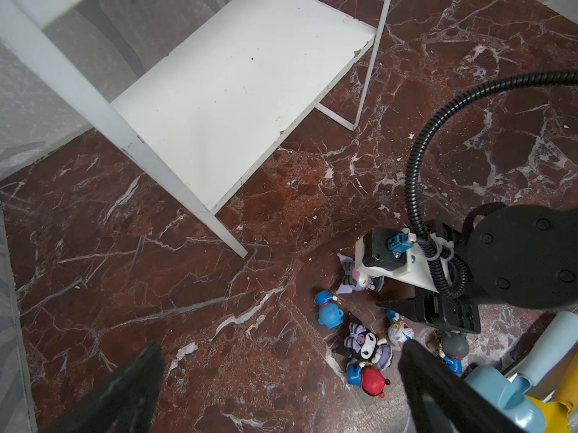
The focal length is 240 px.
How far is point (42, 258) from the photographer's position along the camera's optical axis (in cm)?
40.9

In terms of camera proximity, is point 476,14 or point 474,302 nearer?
point 474,302

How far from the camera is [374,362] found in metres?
0.303

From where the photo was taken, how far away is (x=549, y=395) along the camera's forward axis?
0.287 m

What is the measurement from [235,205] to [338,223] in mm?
174

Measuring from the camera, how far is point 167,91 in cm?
28.8

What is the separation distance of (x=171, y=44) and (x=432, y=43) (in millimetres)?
537

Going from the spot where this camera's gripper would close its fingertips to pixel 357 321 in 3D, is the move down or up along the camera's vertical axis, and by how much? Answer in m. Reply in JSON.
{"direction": "down", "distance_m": 0.081}

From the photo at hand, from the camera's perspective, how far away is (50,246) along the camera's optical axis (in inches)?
16.39

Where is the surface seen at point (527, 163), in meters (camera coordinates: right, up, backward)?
(0.380, 0.078, -0.399)

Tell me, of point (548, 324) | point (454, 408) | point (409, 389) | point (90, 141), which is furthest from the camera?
point (90, 141)

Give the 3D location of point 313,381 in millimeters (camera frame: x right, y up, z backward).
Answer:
(32, -204, -324)

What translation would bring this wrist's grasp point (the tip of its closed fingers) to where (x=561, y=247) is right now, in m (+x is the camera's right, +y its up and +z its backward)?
(0.154, 0.035, -0.044)

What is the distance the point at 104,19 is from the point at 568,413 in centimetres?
83.4

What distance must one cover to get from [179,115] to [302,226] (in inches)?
8.89

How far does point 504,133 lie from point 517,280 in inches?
15.20

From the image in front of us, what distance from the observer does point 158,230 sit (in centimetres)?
41.1

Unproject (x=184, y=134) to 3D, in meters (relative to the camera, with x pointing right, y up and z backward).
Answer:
(-0.116, 0.085, -0.266)

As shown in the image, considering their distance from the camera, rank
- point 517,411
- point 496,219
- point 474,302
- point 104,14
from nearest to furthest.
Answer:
point 496,219 < point 474,302 < point 517,411 < point 104,14

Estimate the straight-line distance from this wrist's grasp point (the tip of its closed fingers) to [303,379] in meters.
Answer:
0.278

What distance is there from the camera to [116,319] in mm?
368

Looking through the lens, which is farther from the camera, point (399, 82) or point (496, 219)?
point (399, 82)

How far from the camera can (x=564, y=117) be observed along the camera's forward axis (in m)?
0.421

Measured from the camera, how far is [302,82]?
0.907 ft

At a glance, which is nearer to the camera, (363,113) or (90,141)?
(363,113)

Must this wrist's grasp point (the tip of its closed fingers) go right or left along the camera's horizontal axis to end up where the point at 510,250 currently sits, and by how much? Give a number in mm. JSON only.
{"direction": "right", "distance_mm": 142}

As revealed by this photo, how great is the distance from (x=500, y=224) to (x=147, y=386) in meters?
0.207
